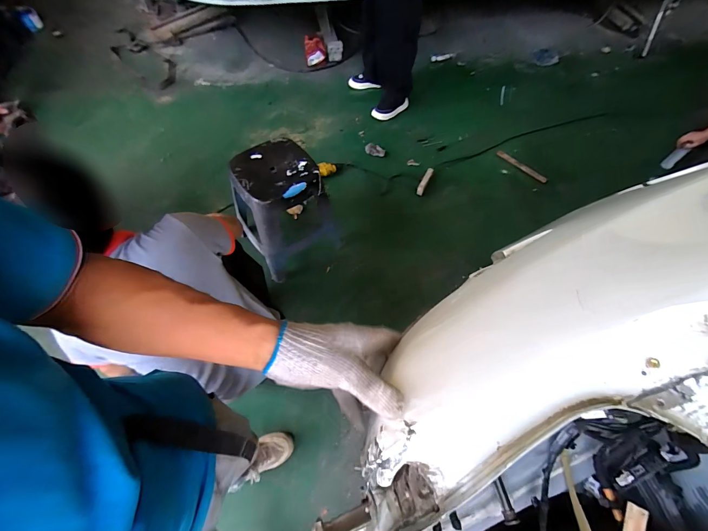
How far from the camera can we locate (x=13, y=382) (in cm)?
21.2

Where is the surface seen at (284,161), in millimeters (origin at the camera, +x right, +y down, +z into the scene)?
(-275, -412, 1286)

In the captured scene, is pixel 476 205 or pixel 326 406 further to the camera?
pixel 476 205

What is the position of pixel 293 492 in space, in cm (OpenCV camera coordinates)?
(-21.1, 78.6, 112.8)

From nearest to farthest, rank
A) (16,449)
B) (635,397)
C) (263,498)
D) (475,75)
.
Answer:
(16,449) < (635,397) < (263,498) < (475,75)

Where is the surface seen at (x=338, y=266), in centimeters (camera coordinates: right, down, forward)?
(-7.6, 0.6, 154.5)

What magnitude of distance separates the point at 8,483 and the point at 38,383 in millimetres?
59

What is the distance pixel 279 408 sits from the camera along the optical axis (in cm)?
119.8

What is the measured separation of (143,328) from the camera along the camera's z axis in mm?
322

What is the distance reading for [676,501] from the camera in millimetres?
762

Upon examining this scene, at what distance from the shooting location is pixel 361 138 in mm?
2047

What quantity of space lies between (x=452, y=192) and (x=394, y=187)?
318 millimetres

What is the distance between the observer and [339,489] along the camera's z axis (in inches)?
45.74

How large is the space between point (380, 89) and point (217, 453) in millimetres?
2406

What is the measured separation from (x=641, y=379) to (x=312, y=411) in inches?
42.28

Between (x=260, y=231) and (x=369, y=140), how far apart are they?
113.3 cm

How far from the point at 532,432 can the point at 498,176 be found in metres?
1.831

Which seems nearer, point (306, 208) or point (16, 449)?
point (16, 449)

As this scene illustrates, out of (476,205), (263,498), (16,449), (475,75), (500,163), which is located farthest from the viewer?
(475,75)

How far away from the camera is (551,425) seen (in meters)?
0.298

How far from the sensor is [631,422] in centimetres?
67.9

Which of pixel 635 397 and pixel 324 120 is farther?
pixel 324 120

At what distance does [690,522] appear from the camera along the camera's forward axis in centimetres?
74.5
